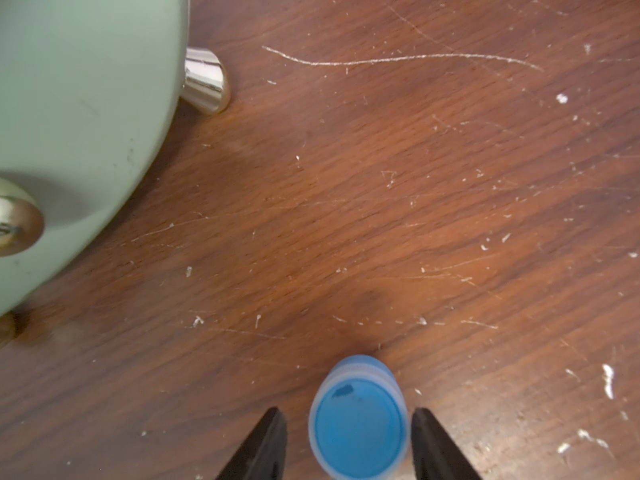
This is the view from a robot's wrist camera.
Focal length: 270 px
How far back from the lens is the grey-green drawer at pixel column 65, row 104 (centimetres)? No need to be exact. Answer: 9
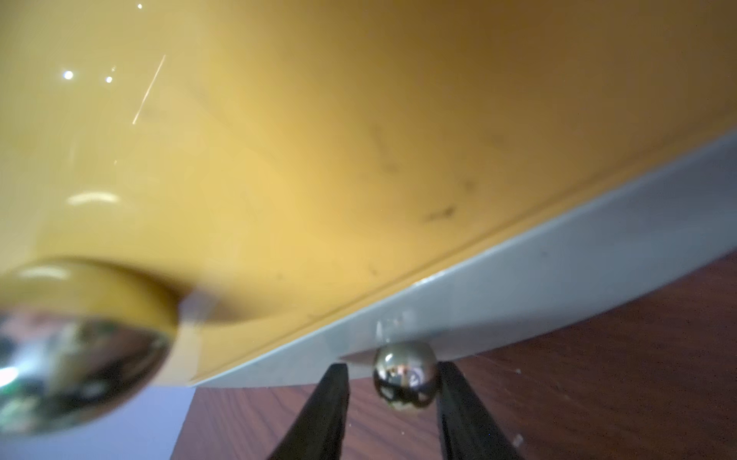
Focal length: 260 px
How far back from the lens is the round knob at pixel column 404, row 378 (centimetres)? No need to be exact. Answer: 8
